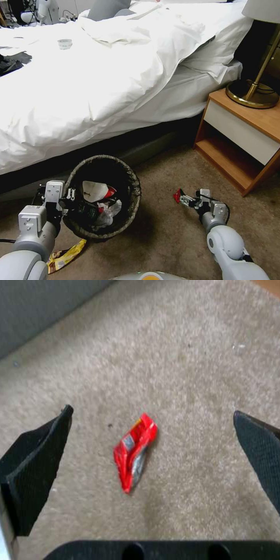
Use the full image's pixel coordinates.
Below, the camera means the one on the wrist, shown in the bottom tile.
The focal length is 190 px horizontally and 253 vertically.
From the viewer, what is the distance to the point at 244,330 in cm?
29.7

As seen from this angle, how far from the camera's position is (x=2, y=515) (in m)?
0.062

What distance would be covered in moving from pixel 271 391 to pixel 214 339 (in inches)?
4.04

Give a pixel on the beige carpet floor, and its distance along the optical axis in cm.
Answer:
[192,358], 29.2 cm

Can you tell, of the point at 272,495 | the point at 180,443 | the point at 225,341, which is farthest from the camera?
the point at 225,341

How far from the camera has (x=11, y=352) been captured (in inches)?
14.66

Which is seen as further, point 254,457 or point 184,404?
point 184,404

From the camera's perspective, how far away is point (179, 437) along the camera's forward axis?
0.242 m

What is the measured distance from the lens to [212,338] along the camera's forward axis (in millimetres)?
302

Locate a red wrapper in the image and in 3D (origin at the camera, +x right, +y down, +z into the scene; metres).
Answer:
(134, 451), at (-0.006, 0.029, 0.233)

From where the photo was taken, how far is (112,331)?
34.9 cm

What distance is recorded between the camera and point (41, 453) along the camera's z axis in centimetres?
8.3

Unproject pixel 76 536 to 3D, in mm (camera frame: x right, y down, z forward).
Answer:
(-74, 101, 217)

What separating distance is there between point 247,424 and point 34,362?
364 millimetres

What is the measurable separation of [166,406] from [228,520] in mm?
127

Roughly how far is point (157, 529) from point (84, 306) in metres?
0.359

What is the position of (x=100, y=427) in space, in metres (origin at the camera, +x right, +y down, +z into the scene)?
(-0.056, 0.007, 0.268)

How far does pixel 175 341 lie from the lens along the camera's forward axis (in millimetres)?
312
